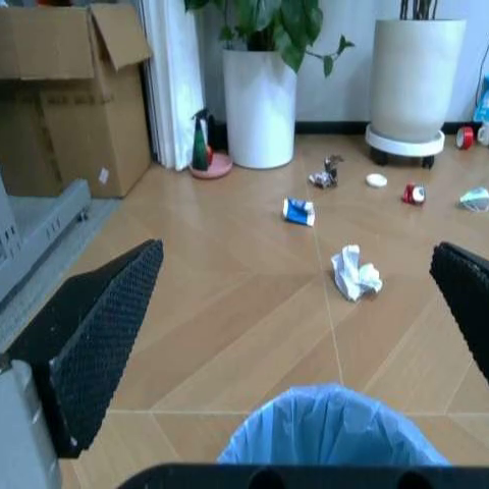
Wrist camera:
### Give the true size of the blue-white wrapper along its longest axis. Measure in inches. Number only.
4.6

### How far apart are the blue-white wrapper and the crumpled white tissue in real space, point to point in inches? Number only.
14.1

